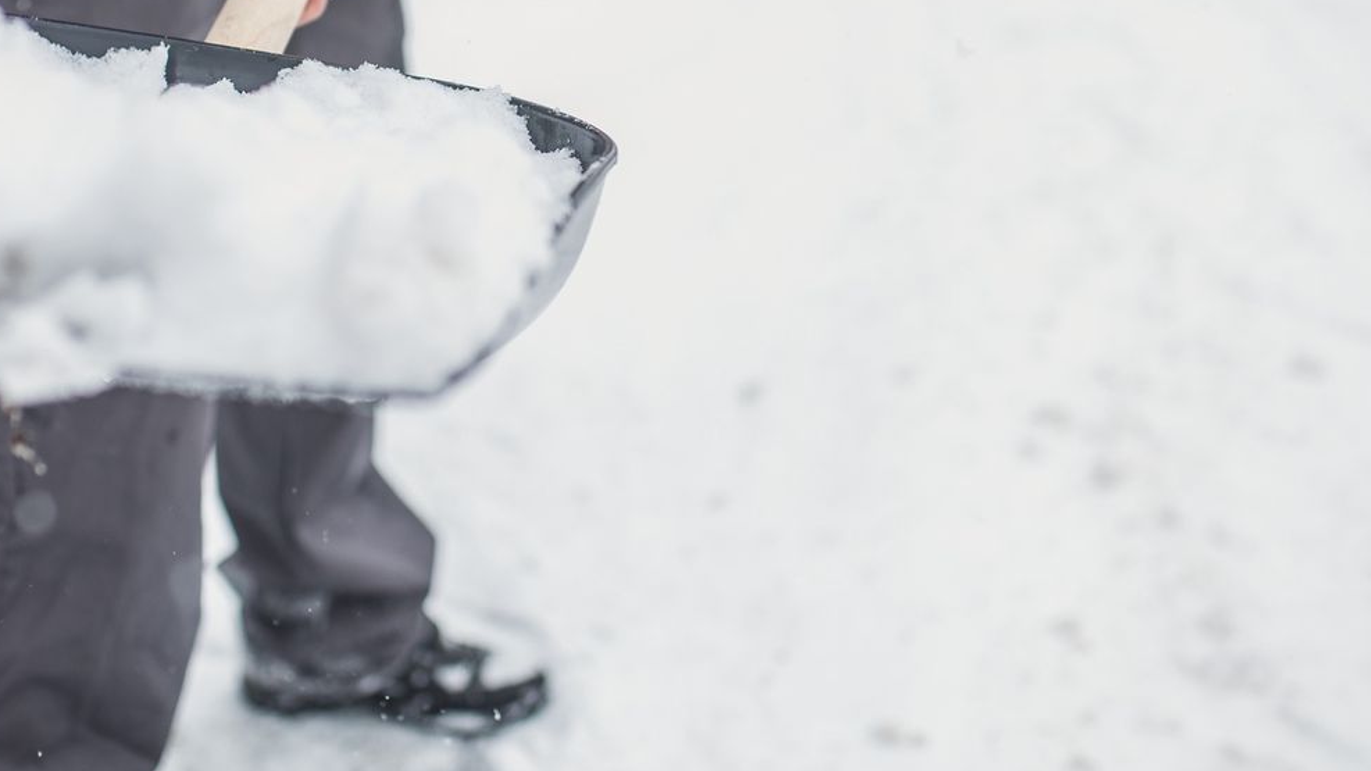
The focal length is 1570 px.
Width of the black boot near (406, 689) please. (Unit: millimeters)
About 96 mm.
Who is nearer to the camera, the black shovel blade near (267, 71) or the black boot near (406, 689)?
The black shovel blade is nearer the lens.
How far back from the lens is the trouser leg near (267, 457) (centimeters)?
About 139.4 cm.
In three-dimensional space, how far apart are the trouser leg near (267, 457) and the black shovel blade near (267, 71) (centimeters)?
My estimate is 58.6 cm.
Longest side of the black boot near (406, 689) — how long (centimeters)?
It measures roughly 28.8 cm.
